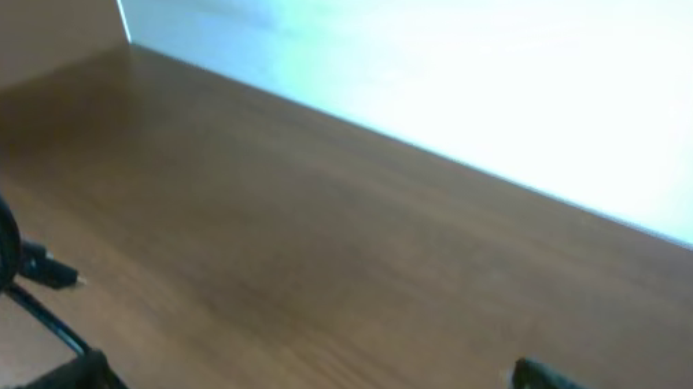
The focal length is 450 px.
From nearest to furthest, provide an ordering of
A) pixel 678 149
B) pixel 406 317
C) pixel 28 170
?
1. pixel 406 317
2. pixel 678 149
3. pixel 28 170

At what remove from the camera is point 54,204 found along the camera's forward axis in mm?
566

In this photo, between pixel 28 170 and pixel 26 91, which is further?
pixel 26 91

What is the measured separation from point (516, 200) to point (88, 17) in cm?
87.2

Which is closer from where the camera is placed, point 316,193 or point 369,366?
point 369,366

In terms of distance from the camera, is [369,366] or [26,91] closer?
[369,366]

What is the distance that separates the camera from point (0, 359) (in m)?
0.40

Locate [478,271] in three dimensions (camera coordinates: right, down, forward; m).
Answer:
(0.155, 0.092, 0.535)

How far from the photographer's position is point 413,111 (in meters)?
0.71

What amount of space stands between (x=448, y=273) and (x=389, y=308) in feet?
0.30

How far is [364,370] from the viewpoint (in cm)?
42.7

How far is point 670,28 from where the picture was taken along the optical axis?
0.50m

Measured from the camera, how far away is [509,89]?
620 mm

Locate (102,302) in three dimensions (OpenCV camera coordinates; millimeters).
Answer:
(-265, 117, 459)

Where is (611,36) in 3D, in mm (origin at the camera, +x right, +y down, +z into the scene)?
(298, -178, 531)

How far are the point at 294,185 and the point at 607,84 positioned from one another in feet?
1.34

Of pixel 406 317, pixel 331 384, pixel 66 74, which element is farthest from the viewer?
pixel 66 74

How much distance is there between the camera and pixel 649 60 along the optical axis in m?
0.53

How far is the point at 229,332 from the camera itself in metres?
0.45

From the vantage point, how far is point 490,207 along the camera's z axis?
627 millimetres

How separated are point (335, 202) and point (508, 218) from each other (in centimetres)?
23.2

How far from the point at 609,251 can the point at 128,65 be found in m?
0.89

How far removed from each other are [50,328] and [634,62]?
698 mm
